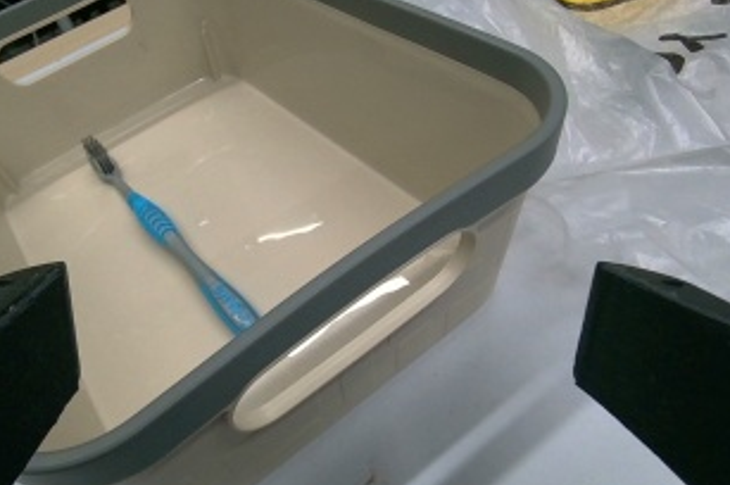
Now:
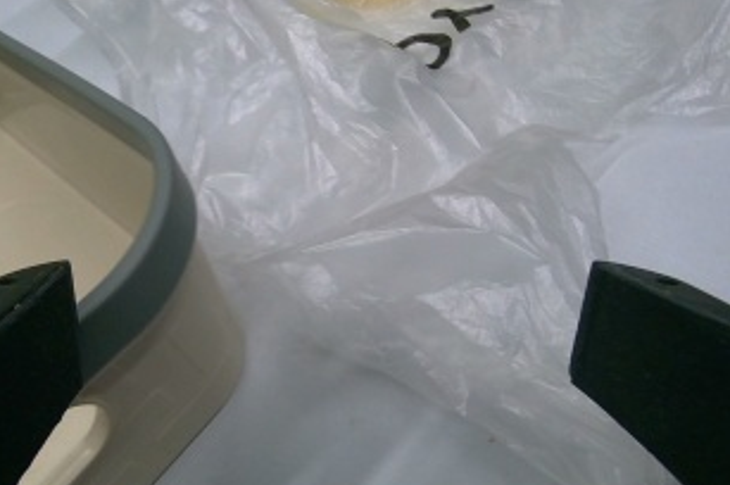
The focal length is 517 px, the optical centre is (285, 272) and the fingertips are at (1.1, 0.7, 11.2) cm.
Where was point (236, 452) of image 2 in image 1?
[489, 346]
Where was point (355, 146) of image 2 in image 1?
[613, 121]
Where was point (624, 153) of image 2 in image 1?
out of view
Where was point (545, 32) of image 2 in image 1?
out of view
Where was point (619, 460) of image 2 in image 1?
out of view
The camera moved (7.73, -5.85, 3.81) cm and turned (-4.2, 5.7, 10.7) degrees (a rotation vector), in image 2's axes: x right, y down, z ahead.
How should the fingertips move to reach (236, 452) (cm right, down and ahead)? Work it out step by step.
Match in image 1: (489, 346)
Lens distortion: small
With the camera's turn undone = (489, 346) rotated by (4.2, -5.7, -10.7) degrees = (437, 273)
Disparity in x = 437 - 236 = 201 px
Pixels from centre = 437 - 285 = 152 px
Depth = (focal length × move right - pixels from centre × move ahead) / disparity = (517 × 7.73 - 152 × 3.81) / 201 = (3996.41 - 579.12) / 201 = 3417.29 / 201 = 17.0 cm
Right of the camera = (x - centre x) × depth / focal length = (236 - 285) × 17.0 / 517 = -1.6 cm
Down from the camera = (y - centre y) × depth / focal length = (452 - 272) × 17.0 / 517 = 5.9 cm
Offset = (right, down, depth) - fingertips = (-1.6, 5.9, 17.0) - (1.1, 0.7, 11.2) = (-2.7, 5.2, 5.8) cm
If I closed now, would that point be between the fingertips? no
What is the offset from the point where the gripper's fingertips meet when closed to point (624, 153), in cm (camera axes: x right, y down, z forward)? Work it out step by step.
Match in image 1: out of view, so can't triangulate
Estimated depth ≈ 19.0 cm
Right of the camera = (x - centre x) × depth / focal length = (624 - 285) × 19.0 / 517 = 12.5 cm
Down from the camera = (y - centre y) × depth / focal length = (153 - 272) × 19.0 / 517 = -4.4 cm
Offset = (right, down, depth) - fingertips = (12.5, -4.4, 19.0) - (1.1, 0.7, 11.2) = (11.4, -5.1, 7.8) cm
If I closed now, would that point be between the fingertips? no
